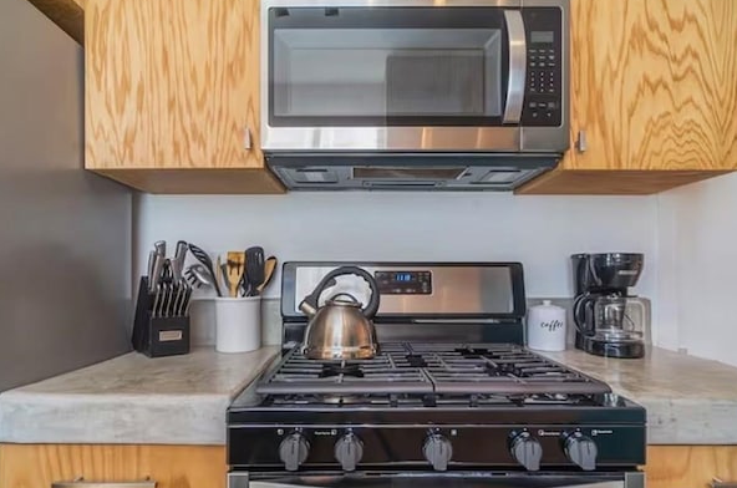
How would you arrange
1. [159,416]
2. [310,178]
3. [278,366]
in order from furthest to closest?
[310,178] → [278,366] → [159,416]

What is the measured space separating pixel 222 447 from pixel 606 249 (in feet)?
4.02

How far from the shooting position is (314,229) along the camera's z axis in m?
1.57

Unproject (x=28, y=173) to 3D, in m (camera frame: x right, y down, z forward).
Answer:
(-0.68, -0.14, 1.04)

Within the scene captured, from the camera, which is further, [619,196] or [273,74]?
[619,196]

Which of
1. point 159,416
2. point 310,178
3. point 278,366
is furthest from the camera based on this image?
point 310,178

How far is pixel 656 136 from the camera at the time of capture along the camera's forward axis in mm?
1199

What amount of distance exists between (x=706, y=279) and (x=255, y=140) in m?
1.30

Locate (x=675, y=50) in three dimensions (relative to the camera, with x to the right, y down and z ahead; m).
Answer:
(0.71, -0.45, 1.20)

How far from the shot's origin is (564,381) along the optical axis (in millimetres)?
1023

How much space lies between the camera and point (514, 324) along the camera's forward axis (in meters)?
1.49

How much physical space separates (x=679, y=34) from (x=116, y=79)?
51.6 inches

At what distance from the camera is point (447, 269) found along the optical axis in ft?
4.91

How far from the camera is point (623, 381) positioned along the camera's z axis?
1056 millimetres

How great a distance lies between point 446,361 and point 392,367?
0.16 m

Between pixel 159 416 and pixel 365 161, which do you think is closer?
pixel 159 416

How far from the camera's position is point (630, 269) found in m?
1.38

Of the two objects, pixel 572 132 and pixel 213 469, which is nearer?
pixel 213 469

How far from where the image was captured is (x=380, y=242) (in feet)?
5.14

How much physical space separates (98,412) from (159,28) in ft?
2.79

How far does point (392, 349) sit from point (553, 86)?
770 mm

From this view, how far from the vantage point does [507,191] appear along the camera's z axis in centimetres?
157

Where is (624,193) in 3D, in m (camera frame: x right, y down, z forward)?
(0.76, -0.15, 1.54)
